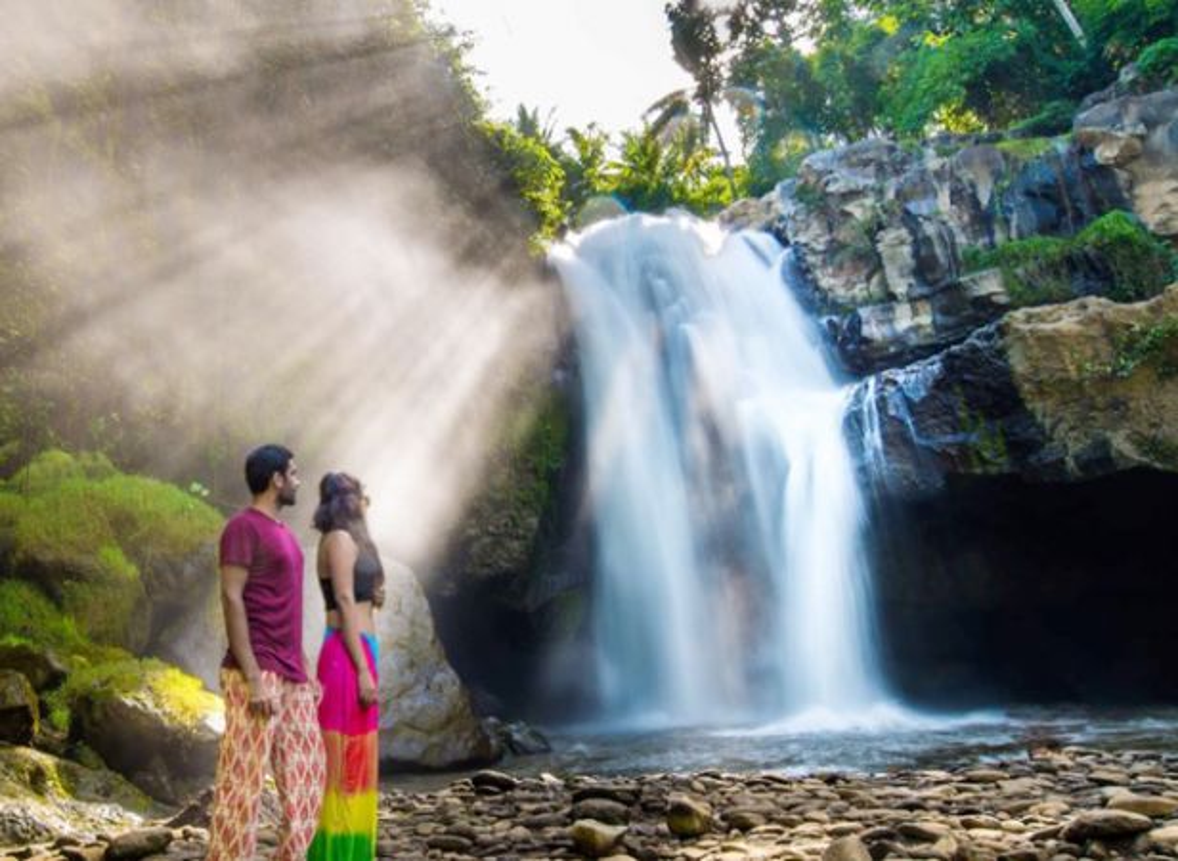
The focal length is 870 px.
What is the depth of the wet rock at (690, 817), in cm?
534.8
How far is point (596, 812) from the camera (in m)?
5.74
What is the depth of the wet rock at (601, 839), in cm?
484.4
